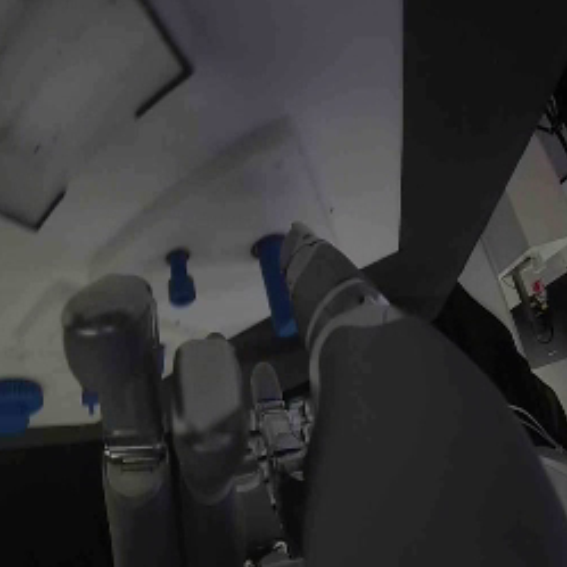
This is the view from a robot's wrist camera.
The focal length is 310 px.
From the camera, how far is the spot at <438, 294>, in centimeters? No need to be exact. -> 45
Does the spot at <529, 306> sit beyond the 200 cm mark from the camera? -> no
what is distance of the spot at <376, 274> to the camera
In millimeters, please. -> 292
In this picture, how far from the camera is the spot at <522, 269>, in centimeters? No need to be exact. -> 144
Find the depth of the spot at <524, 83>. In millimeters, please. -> 125
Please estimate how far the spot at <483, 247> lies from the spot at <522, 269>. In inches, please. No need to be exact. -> 12
